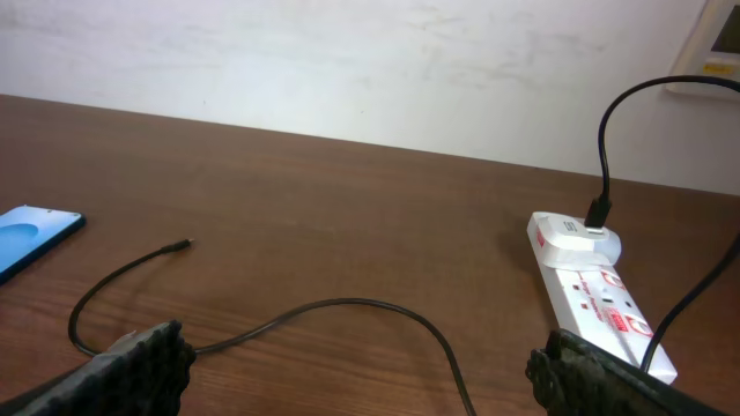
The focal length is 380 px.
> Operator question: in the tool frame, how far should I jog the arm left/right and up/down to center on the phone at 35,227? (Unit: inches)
left: 12.5 / down: 3.7
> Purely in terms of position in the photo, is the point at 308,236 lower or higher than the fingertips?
higher
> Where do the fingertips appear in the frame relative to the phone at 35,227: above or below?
below
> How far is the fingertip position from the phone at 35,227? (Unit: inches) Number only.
16.1
